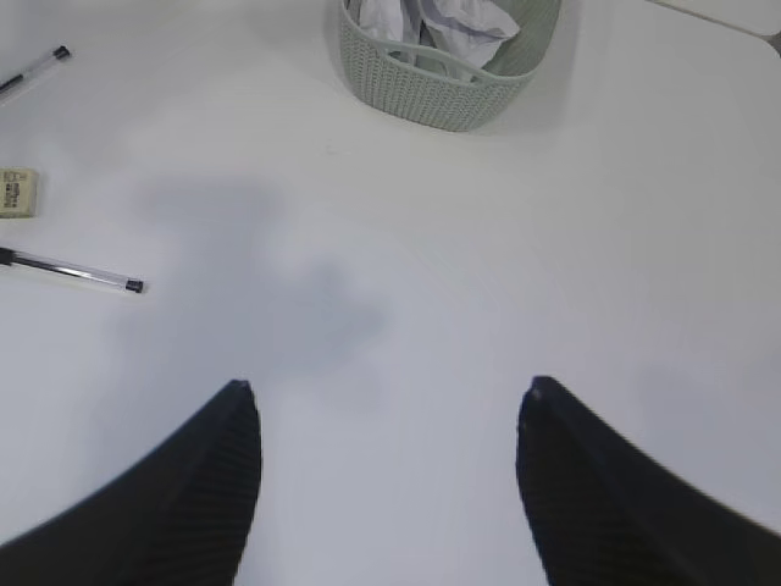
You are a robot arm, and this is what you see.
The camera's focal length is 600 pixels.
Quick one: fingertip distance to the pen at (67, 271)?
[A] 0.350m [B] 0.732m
[A] 0.350m
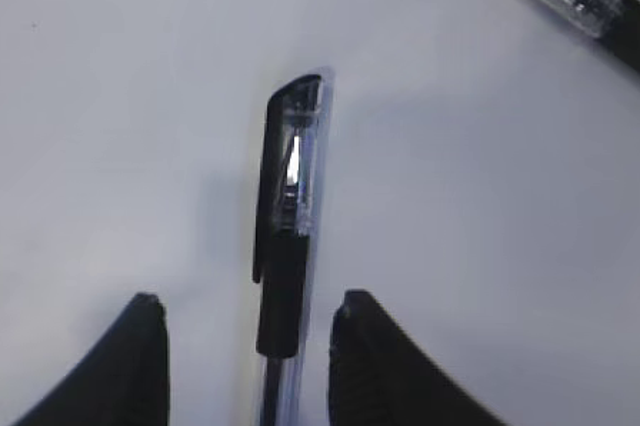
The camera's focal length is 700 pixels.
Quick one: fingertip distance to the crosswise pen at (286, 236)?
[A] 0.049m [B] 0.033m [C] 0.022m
[A] 0.049m
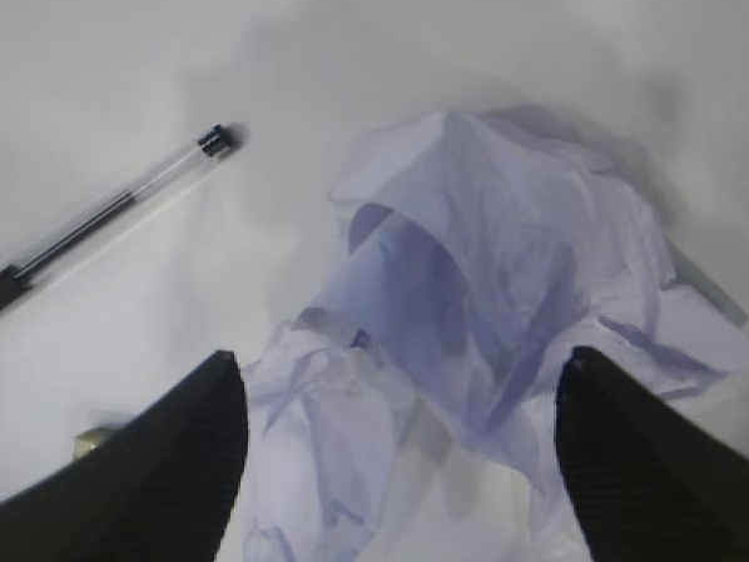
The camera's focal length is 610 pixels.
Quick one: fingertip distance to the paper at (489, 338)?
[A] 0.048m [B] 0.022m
[B] 0.022m
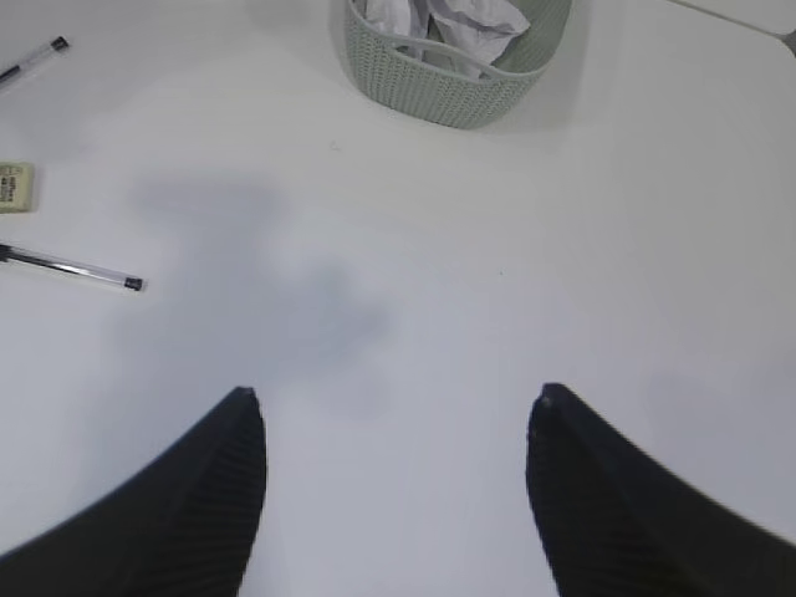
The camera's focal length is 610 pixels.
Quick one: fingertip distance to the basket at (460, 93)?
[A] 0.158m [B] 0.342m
[B] 0.342m
